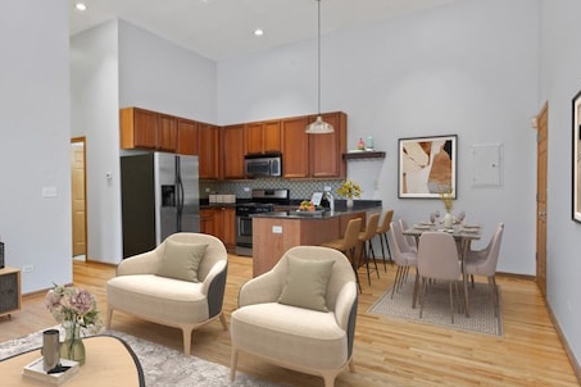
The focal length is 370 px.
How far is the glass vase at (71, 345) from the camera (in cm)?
188.4
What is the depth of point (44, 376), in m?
1.731
